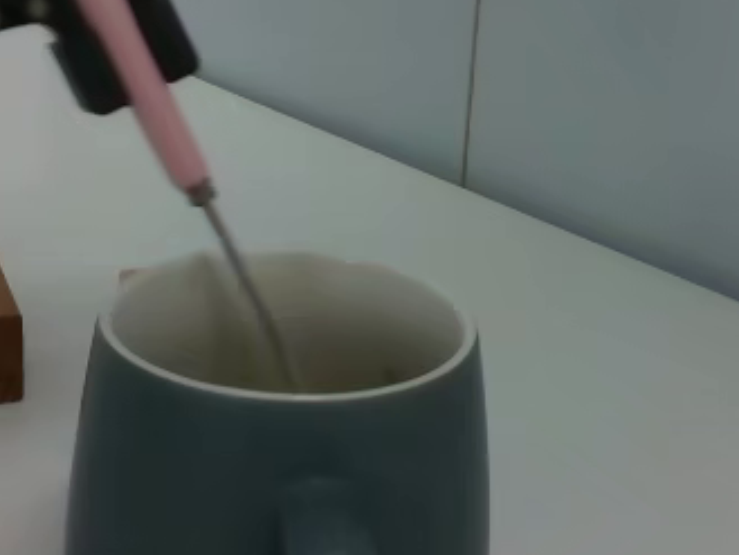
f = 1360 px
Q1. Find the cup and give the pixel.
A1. (245, 538)

